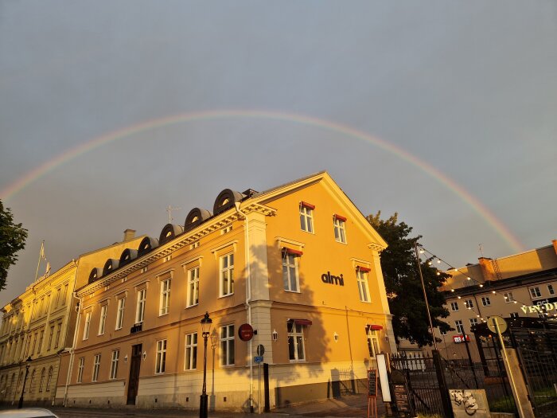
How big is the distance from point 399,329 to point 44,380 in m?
36.8

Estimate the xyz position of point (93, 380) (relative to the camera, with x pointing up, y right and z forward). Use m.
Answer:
(-14.33, -15.49, 29.55)

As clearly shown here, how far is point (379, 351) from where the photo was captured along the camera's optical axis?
23.6 meters

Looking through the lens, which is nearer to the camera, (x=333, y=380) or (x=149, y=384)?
(x=333, y=380)

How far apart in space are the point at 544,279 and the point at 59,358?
58.1 m

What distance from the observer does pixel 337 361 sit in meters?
19.9

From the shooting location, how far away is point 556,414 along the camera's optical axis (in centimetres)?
1060

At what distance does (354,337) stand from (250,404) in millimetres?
8502

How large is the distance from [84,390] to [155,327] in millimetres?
12597

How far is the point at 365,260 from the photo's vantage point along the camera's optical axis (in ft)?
86.0

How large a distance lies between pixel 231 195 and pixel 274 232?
3.70 meters

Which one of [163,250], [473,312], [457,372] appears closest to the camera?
[457,372]

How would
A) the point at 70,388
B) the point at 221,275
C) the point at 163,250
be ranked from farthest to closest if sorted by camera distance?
the point at 70,388
the point at 163,250
the point at 221,275

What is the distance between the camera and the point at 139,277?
90.9ft

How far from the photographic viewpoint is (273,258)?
63.4 ft

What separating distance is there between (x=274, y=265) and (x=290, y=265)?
4.60 ft

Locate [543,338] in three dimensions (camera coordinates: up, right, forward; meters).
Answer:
(-5.29, 10.82, 14.39)

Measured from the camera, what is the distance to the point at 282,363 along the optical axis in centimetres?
1717

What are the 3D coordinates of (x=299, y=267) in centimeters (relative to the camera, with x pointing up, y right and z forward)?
(-342, 123, 2050)

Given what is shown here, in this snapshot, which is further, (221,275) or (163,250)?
(163,250)

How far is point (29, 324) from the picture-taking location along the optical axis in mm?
46156

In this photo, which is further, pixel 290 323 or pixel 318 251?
pixel 318 251

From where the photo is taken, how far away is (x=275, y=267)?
19.2m
